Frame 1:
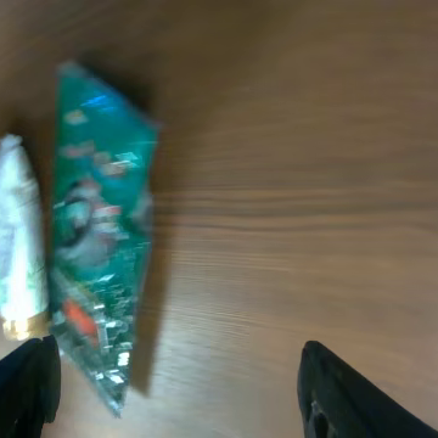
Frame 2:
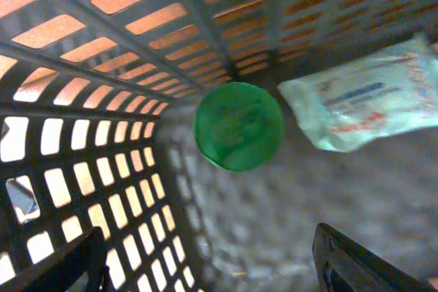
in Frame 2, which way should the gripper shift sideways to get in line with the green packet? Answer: right
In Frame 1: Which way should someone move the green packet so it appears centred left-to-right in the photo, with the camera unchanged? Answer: right
